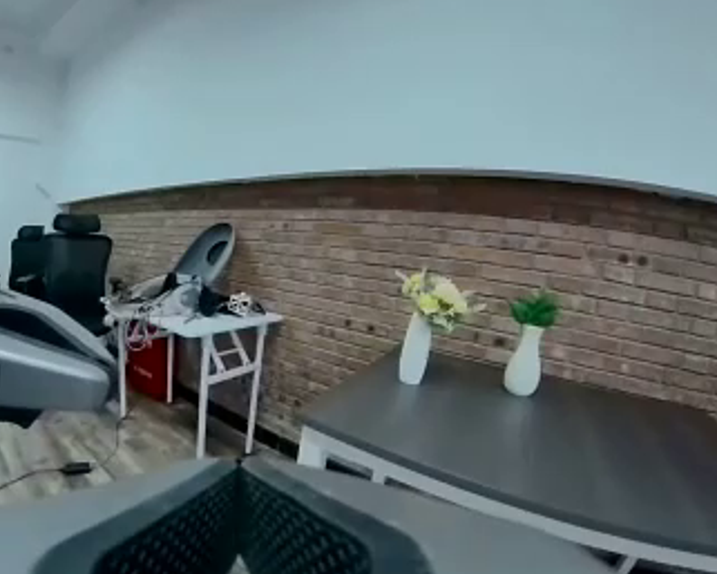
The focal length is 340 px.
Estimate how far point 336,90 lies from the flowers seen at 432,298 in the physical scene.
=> around 1.01 meters
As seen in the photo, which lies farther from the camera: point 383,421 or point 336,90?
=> point 336,90
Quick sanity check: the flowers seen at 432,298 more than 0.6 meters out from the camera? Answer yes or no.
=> yes
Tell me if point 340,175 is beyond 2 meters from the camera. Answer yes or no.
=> no
